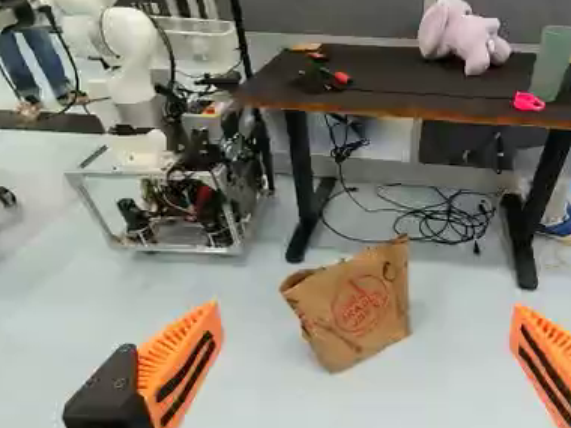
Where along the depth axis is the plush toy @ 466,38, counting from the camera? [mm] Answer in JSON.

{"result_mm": 1056}

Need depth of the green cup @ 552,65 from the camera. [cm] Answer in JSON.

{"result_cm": 80.1}

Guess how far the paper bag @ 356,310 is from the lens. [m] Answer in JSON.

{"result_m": 0.998}

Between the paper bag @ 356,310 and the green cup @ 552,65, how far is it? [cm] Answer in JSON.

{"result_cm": 82.8}

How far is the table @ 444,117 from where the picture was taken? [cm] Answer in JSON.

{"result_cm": 89.0}

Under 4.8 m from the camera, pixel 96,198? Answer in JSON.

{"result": true}

